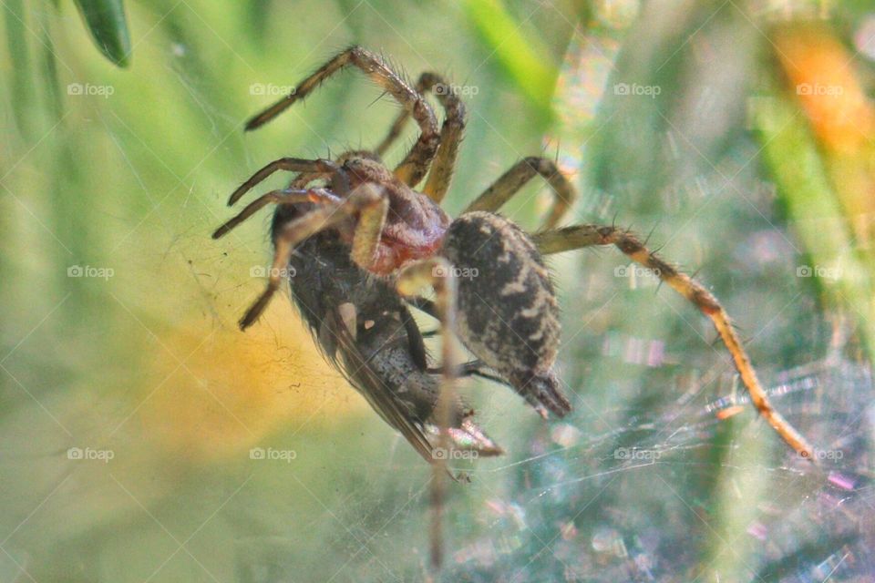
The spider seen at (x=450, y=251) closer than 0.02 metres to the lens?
No
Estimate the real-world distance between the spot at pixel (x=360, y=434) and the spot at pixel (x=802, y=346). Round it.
Roughly 2 centimetres.
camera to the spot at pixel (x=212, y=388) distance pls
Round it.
Around 5 centimetres.
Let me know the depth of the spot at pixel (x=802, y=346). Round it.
The spot at pixel (x=802, y=346) sits about 5 centimetres away.
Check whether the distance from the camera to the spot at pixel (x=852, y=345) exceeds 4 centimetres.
Yes
